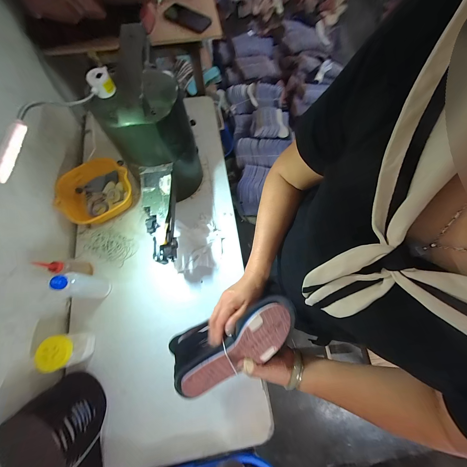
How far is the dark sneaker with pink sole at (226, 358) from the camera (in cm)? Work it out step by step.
Endpoints: (173, 373), (294, 312)
Physical size ≈ 26.2 cm
Size in the image = √((294 - 173)² + (373 - 312)²) = 136 px
Focal length ≈ 200 px
Depth = focal length · physical size / size in the image = 200 · 26.2 / 136 = 38.5 cm
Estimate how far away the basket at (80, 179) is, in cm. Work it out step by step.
Endpoints: (54, 192), (132, 192)
Physical size ≈ 25.7 cm
Size in the image = 132 - 54 = 78 px
Depth = focal length · physical size / size in the image = 200 · 25.7 / 78 = 65.9 cm
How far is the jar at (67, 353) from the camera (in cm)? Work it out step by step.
Endpoints: (33, 359), (95, 340)
Physical size ≈ 16.3 cm
Size in the image = √((95 - 33)² + (359 - 340)²) = 65 px
Depth = focal length · physical size / size in the image = 200 · 16.3 / 65 = 50.2 cm
